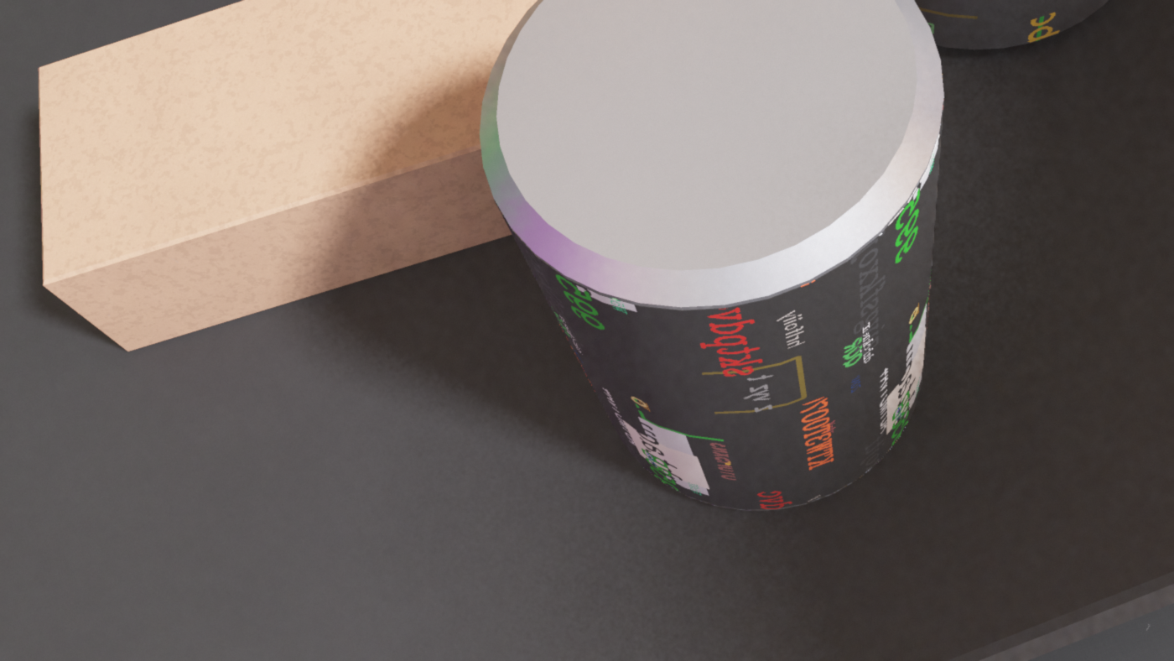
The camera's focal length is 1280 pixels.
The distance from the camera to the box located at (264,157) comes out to 0.302 meters.
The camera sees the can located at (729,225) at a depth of 0.188 meters.
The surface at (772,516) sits 0.281 meters from the camera.
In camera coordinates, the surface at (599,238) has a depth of 0.192 meters.
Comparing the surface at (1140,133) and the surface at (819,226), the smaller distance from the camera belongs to the surface at (819,226).
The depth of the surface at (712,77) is 0.200 meters.
